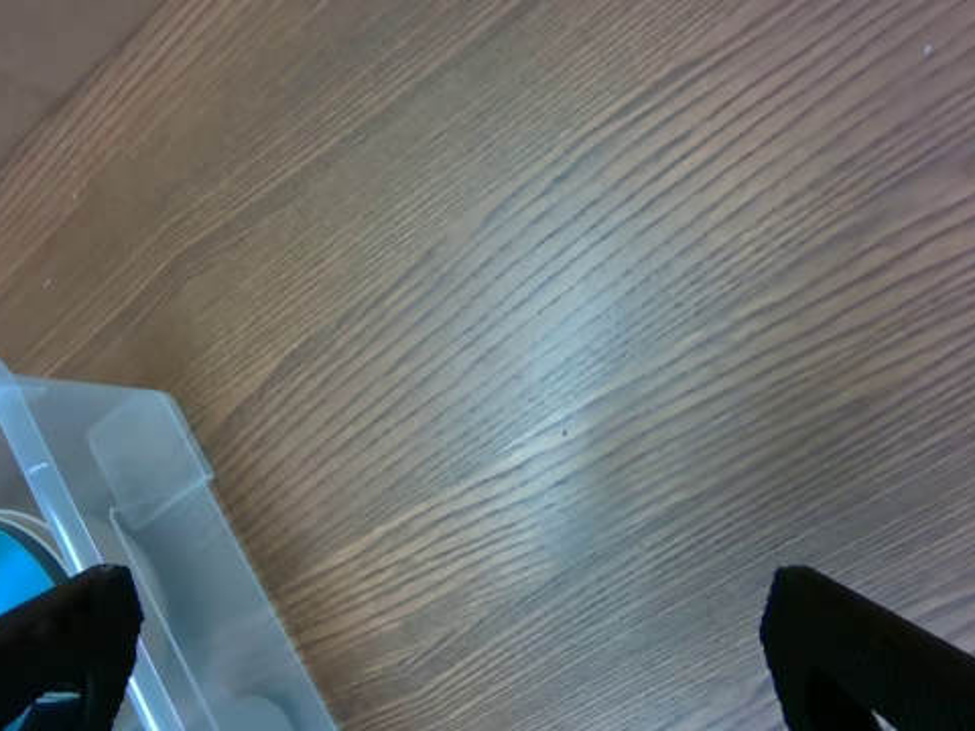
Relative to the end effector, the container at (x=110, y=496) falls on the left.
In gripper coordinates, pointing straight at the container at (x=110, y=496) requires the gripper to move down.
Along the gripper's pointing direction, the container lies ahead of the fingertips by 276 mm.
